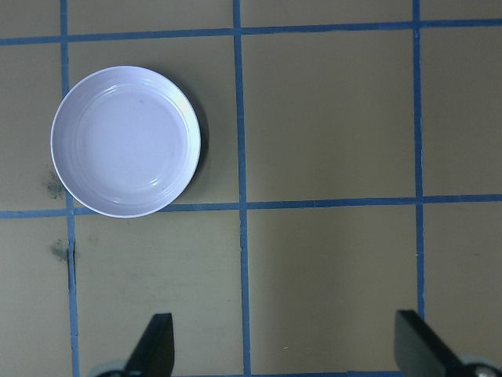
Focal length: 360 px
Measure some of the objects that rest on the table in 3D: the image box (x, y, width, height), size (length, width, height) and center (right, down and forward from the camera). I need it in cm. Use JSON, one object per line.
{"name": "white plate", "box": [51, 66, 149, 152], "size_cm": [19.2, 19.1, 2.3], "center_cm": [-16.5, -6.1, 49.0]}

